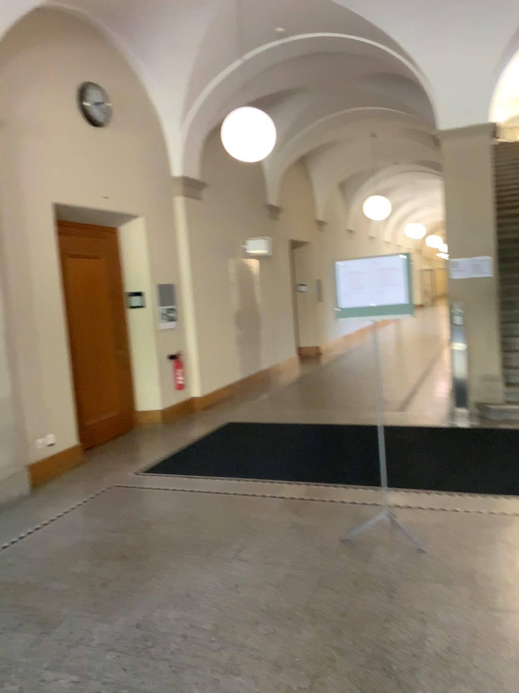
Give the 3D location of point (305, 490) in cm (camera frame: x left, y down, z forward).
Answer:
(-38, 120, 462)

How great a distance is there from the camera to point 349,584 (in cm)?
314

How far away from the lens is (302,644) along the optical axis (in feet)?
8.75

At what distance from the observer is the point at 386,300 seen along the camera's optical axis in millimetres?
3613

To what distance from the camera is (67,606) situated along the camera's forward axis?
3131 mm

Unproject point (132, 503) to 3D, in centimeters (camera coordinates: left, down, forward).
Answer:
(99, 130, 457)

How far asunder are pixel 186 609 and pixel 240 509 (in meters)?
1.34

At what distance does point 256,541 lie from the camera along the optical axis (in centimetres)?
376

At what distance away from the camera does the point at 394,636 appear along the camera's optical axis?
2674mm

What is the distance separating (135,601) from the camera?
313 centimetres

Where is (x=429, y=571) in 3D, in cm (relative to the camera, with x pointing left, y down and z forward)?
(-95, 129, 322)

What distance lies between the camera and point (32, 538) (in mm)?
4055

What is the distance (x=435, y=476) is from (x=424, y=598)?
71.6 inches

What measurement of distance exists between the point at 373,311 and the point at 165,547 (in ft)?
6.66

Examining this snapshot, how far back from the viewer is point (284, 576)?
129 inches
